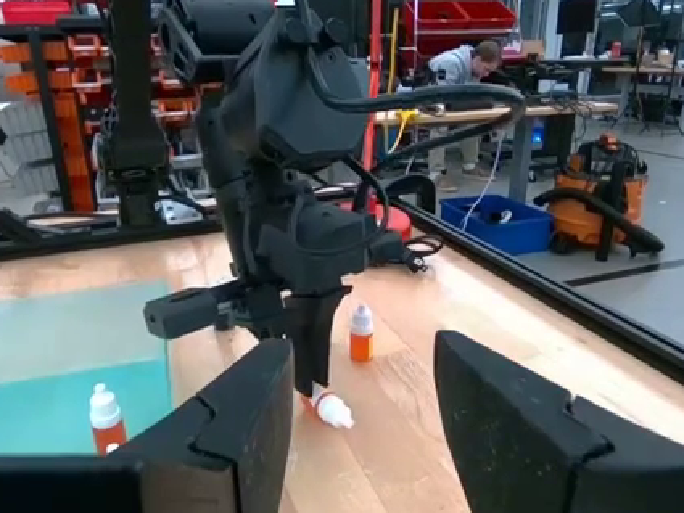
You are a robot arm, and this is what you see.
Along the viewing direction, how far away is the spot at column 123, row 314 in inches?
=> around 16.0 in
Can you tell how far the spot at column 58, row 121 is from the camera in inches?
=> around 89.8 in
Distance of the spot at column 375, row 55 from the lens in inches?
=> around 28.8 in
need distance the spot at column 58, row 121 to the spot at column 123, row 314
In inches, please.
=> around 89.6 in
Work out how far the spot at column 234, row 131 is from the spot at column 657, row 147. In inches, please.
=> around 241.4 in
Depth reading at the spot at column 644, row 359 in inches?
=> around 16.5 in
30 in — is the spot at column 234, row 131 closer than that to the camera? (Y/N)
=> Y
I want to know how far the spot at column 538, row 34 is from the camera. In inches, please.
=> around 191.4 in
